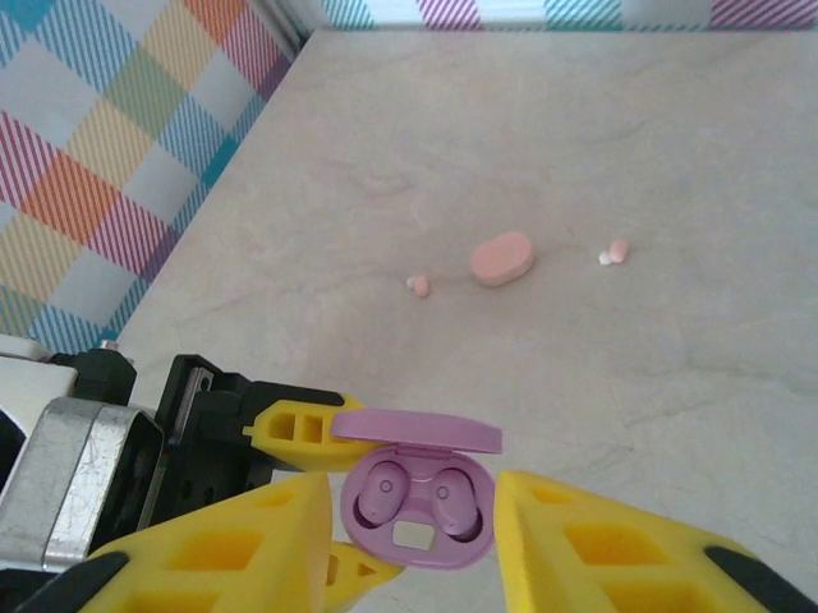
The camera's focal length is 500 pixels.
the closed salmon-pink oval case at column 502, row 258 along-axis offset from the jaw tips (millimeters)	368
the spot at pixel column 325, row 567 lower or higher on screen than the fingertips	lower
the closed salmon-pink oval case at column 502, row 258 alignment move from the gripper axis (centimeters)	right by 9 / down by 9
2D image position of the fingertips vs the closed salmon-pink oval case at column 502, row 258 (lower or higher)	lower
